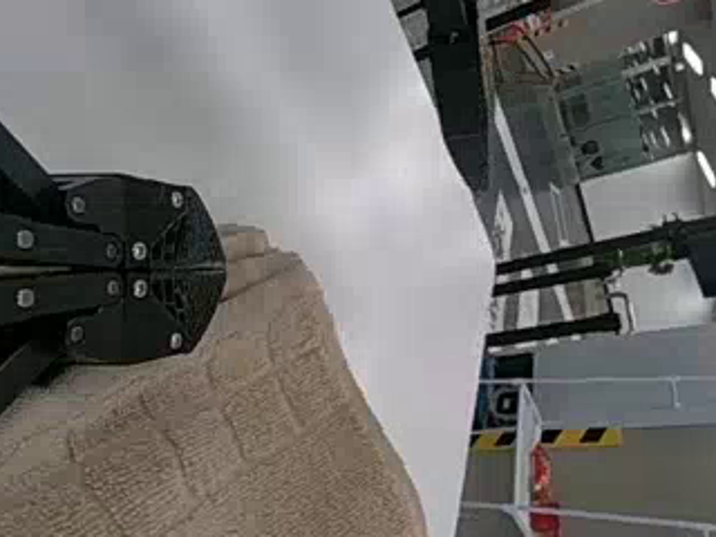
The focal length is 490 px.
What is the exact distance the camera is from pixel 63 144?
208 mm

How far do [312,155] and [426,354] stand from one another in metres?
0.210

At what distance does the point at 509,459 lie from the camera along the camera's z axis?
2.115 metres

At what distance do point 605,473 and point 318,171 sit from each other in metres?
2.026

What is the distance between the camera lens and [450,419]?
464 mm

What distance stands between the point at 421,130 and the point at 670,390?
1.989 m

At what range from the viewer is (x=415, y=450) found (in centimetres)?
39.6

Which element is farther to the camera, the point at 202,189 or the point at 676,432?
the point at 676,432

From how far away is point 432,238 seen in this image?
0.524 m

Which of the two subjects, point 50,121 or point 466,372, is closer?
point 50,121

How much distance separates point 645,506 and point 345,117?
6.422 ft

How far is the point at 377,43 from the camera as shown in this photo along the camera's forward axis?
1.620 ft

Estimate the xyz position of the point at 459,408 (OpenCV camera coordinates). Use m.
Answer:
(0.103, 0.141, 0.485)

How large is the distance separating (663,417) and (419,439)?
1985 millimetres

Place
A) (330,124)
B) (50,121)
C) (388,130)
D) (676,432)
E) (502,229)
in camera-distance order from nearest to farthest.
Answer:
(50,121) → (330,124) → (388,130) → (676,432) → (502,229)

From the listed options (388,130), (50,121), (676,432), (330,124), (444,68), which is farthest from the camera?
(676,432)

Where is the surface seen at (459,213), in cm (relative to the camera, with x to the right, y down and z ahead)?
(12.9, -6.9, 60.8)

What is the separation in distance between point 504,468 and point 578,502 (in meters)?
0.337

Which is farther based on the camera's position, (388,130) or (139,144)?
(388,130)

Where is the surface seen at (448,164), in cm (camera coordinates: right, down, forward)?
(11.6, -13.2, 61.0)

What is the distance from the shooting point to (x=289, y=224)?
32.3 centimetres

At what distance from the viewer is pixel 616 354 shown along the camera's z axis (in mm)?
2253

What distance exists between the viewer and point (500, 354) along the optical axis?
2682mm
